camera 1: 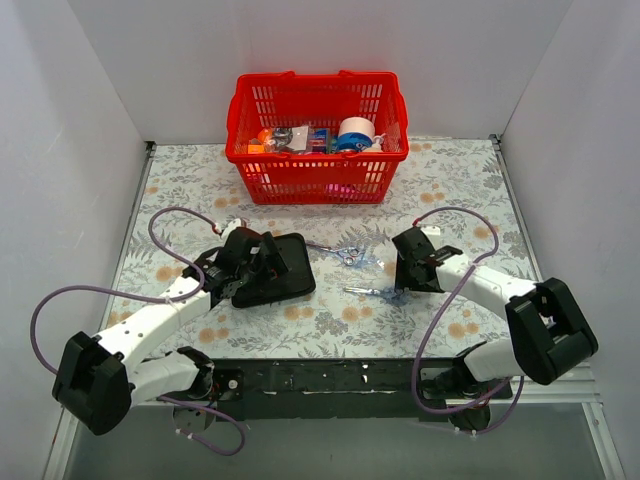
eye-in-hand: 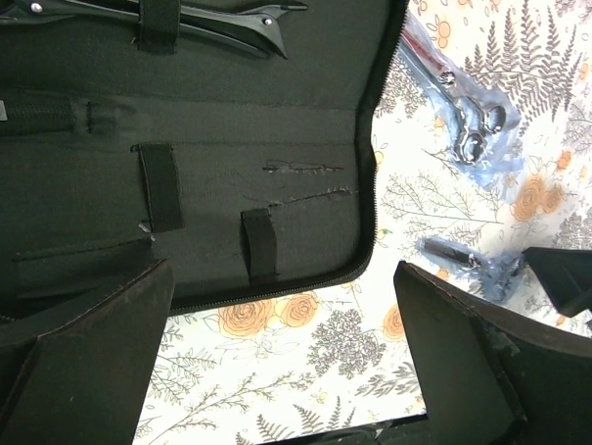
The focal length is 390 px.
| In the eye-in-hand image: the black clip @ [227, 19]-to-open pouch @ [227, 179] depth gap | 0.038 meters |
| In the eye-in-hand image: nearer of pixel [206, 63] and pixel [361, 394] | Pixel [206, 63] |
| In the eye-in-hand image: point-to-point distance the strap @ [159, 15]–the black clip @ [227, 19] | 0.029 meters |
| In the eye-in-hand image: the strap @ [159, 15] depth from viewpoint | 0.152 meters |
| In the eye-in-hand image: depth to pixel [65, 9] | 0.135 meters |
